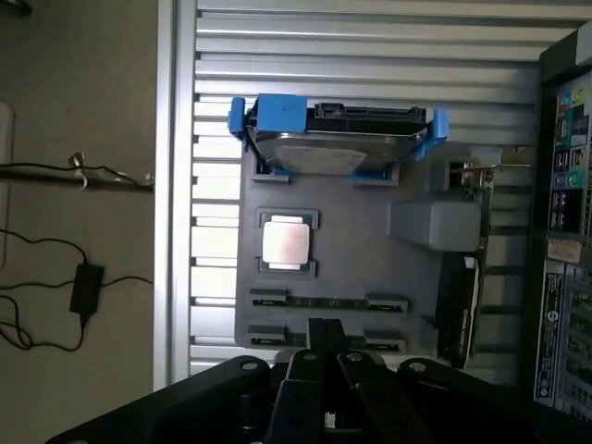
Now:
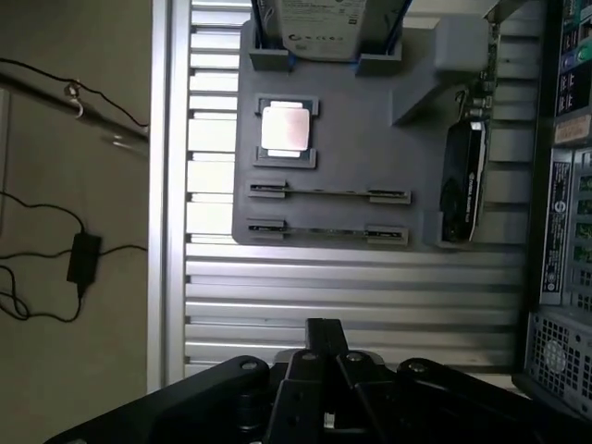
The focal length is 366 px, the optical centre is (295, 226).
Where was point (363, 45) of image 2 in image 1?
[361, 170]
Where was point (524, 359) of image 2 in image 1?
out of view
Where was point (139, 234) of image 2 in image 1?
[142, 264]
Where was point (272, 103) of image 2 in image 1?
[273, 217]
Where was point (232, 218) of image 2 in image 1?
[234, 322]
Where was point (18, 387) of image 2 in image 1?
[22, 415]
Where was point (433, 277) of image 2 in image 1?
hidden
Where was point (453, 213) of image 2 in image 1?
[448, 334]
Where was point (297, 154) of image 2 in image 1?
[297, 267]
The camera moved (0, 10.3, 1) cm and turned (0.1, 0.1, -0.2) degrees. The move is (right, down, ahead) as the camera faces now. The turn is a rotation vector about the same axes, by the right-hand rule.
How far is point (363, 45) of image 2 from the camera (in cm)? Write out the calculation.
Same point in image 1: (361, 170)
Lens distortion: small
Without the rotation = (361, 170) rotated by (-0.1, -0.1, 0.2) degrees = (361, 171)
Shift in y = 171 − 45 = 126 px
Pixels from centre = 171 − 226 = -55 px
Depth = (focal length × move down − pixels from centre × move ahead) / shift = (366 × 10.3 − (-55) × 1) / 126 = (3769.8 − (-55)) / 126 = 3824.8 / 126 = 30.4 cm
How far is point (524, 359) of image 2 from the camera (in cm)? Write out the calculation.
Same point in image 1: out of view, so can't triangulate
Depth by eye ≈ 34.3 cm
